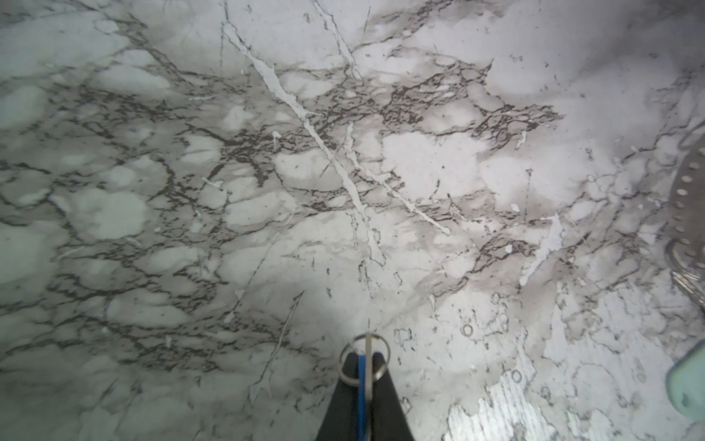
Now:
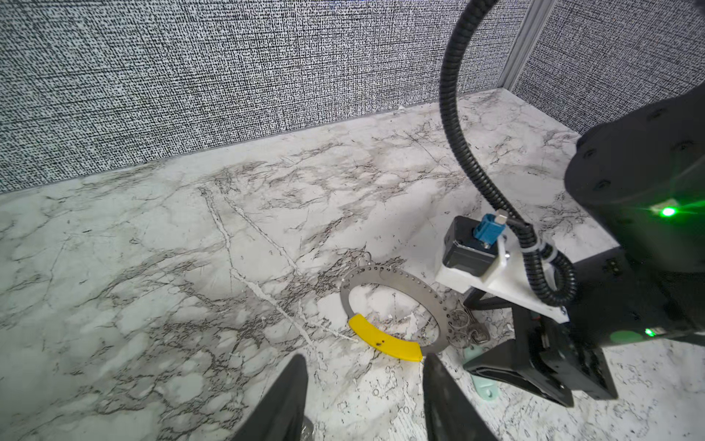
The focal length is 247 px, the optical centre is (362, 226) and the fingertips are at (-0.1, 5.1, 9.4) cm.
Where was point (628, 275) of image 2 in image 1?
out of view
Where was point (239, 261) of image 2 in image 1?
[242, 14]
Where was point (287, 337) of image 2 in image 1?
[317, 184]
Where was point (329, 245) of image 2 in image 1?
[423, 41]
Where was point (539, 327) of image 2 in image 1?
out of view
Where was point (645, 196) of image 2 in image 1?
out of view
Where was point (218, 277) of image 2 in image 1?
[198, 31]
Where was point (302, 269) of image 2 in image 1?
[363, 70]
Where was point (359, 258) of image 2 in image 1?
[475, 84]
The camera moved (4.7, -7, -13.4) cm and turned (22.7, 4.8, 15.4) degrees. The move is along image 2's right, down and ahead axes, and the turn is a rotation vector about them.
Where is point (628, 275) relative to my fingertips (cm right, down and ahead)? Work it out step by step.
Same point in image 1: out of view, so can't triangulate
Depth by eye ≈ 15.6 cm
Right of the camera ≈ 16.9 cm
Down from the camera ≈ 2.8 cm
Offset = (right, down, depth) - fingertips = (16.9, 2.8, 15.6) - (-0.1, 5.1, 9.4) = (17.0, -2.3, 6.2) cm
Between the fingers? no
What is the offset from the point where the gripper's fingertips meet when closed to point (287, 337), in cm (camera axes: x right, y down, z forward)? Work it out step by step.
Same point in image 1: (317, 184)
Lens distortion: small, but non-square pixels can throw off triangulation
Depth by eye ≈ 25.7 cm
Right of the camera ≈ -7.9 cm
Down from the camera ≈ 10.8 cm
Offset = (right, down, depth) - fingertips = (-7.9, 10.8, 25.7) - (-0.1, 5.1, 9.4) = (-7.8, 5.7, 16.3) cm
Between the fingers? no
